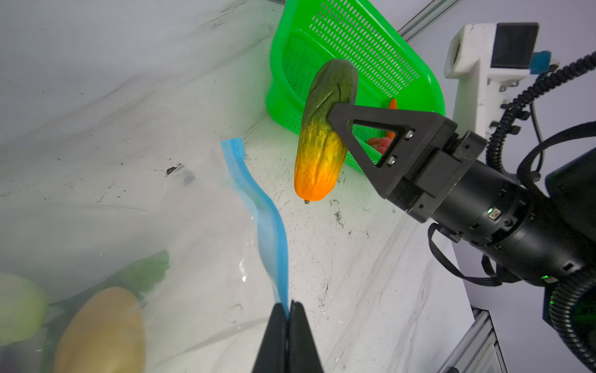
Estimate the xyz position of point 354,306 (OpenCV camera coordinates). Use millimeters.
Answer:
(91, 183, 381)

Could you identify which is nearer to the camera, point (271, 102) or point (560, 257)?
point (560, 257)

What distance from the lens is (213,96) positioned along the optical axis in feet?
1.044

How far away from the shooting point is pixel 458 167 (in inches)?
6.13

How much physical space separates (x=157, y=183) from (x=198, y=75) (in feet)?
0.492

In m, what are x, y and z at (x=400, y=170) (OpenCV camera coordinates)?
(0.074, -0.011, 0.171)

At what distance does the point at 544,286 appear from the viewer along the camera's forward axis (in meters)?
0.179

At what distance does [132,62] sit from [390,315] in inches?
20.98

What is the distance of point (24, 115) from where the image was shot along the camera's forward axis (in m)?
0.209

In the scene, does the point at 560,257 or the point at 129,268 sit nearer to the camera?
the point at 560,257

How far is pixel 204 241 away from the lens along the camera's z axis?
0.903ft

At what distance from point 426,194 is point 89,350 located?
0.981 ft

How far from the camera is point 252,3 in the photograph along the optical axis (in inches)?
15.26

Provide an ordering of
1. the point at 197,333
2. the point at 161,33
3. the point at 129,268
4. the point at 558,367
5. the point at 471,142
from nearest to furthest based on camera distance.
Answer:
1. the point at 471,142
2. the point at 129,268
3. the point at 197,333
4. the point at 161,33
5. the point at 558,367

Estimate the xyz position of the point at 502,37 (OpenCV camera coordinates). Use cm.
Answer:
(14.5, -9.8, 17.0)

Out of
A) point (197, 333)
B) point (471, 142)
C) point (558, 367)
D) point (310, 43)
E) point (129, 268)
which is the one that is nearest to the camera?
point (471, 142)

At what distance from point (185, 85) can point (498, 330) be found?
0.873 meters

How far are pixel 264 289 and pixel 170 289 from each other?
0.370 feet

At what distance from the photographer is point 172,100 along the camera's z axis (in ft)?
0.940

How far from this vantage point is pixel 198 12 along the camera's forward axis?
330 mm

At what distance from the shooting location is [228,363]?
0.865 feet

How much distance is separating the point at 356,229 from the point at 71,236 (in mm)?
382

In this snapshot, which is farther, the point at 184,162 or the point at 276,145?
the point at 276,145
